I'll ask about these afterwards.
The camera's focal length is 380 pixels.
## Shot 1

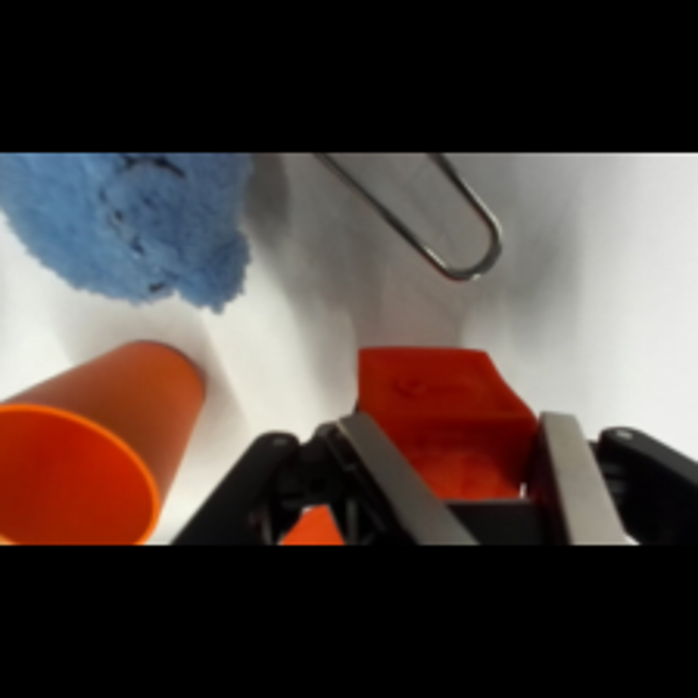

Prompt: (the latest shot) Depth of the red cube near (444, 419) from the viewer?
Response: 11.4cm.

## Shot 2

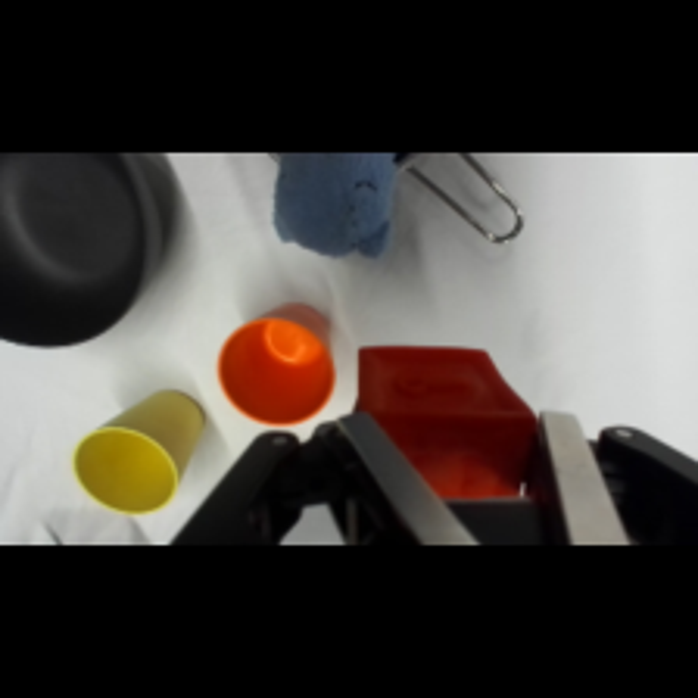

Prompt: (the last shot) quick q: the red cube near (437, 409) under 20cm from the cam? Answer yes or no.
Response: Yes.

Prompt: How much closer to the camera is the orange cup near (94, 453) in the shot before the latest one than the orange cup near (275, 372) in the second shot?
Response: 11.8cm.

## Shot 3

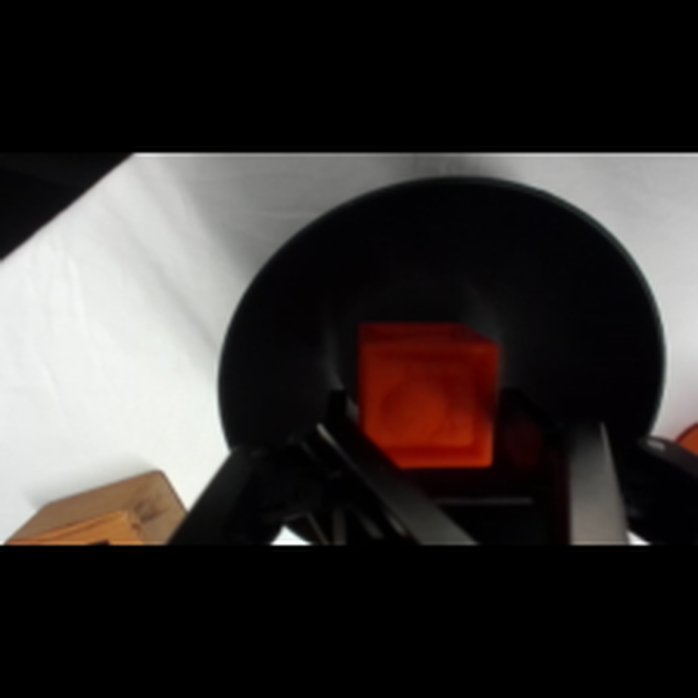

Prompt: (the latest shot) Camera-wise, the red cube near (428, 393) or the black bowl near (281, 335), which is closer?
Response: The red cube.

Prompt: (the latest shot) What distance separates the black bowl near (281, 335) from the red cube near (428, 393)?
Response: 7.5cm.

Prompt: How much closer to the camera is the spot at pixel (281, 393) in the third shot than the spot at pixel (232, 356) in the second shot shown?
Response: 7.8cm.

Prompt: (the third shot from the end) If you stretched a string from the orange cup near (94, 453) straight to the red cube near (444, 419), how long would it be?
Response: 17.9cm.

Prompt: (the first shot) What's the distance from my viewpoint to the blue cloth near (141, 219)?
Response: 8.8cm.

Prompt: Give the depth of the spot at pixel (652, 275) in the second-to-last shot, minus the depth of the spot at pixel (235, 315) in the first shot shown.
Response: 10.2cm.

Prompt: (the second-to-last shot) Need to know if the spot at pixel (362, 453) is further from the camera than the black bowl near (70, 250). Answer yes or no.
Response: No.

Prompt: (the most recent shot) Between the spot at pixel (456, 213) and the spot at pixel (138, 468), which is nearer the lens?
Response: The spot at pixel (456, 213).

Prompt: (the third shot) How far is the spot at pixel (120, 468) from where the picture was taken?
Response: 23.9cm.

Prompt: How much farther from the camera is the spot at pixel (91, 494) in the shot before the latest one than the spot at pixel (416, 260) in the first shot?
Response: 10.8cm.

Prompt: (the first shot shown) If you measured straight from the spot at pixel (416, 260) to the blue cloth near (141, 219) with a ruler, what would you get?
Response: 12.1cm.

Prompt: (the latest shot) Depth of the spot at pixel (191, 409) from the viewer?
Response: 22.4cm.

